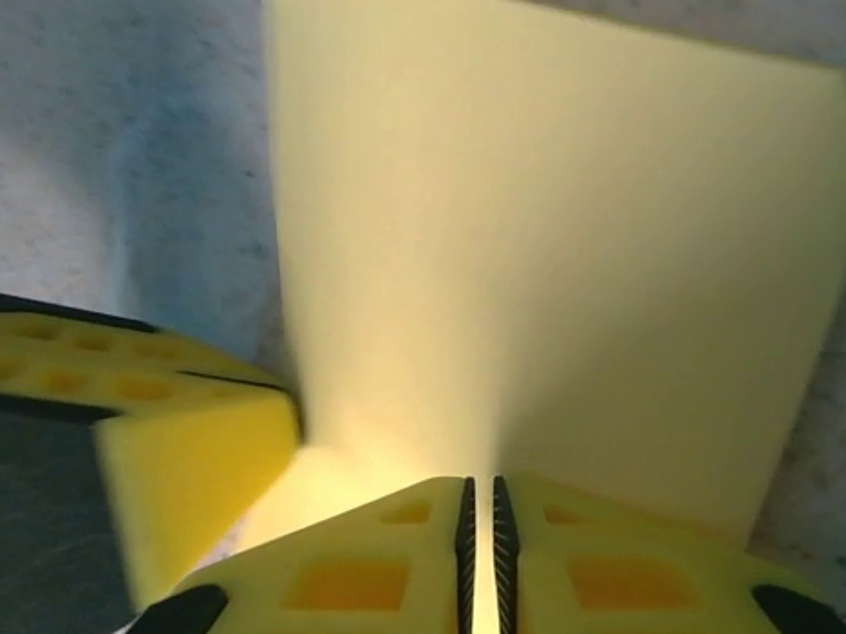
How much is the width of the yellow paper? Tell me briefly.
roughly 6.6 cm

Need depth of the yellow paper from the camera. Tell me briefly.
Estimated at 9.0 cm.

